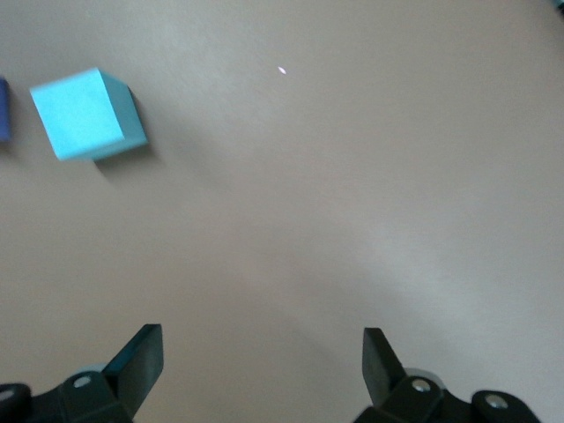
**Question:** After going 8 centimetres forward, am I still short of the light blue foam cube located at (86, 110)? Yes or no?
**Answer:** Yes

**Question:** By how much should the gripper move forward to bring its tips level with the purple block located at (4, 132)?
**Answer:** 18.4 centimetres

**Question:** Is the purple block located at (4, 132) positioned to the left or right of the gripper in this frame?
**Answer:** Left

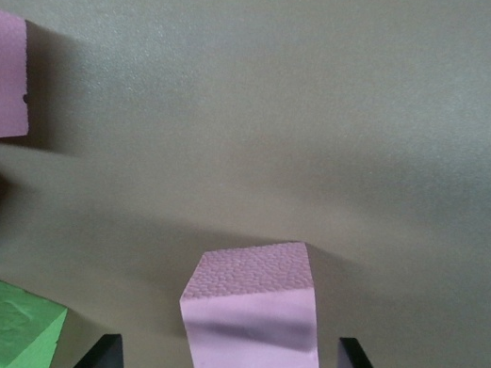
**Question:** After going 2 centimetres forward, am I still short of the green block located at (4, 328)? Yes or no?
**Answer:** Yes

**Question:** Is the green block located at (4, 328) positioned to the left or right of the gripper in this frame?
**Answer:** Left

